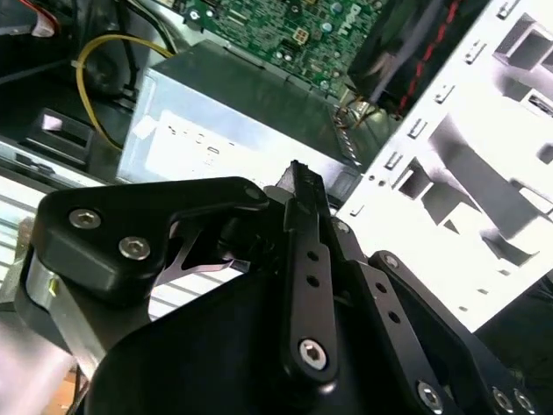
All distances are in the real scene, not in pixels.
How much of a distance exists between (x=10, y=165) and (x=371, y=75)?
0.236m

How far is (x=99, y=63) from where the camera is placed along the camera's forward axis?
0.337 metres

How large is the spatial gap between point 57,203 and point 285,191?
8.3 centimetres

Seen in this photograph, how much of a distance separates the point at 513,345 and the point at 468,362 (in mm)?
2201

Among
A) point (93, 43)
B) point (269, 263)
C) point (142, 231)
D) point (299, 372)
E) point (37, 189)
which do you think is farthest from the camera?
point (93, 43)

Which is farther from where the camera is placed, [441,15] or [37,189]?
[37,189]

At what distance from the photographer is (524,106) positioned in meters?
0.336

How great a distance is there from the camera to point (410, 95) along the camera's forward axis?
0.619 feet

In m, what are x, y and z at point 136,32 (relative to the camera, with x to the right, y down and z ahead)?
(-0.131, -0.164, 0.322)

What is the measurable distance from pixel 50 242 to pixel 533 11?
1.305ft

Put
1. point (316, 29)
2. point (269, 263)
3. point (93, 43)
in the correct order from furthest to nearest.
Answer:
point (316, 29) > point (93, 43) > point (269, 263)

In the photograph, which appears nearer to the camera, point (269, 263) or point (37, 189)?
point (269, 263)

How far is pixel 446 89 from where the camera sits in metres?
0.177

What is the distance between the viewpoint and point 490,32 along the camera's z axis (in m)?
0.162

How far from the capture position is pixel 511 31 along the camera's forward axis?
0.927 ft

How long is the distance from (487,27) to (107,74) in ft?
1.070

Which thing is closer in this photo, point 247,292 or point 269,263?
point 247,292

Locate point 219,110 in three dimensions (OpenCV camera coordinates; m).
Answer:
(-0.033, -0.057, 0.204)

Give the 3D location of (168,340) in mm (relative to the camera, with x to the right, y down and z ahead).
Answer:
(-20, 24, 64)

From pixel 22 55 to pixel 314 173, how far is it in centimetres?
25.7

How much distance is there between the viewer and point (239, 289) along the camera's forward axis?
8.3cm

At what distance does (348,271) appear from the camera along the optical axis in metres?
0.103

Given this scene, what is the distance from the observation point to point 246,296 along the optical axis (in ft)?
0.269
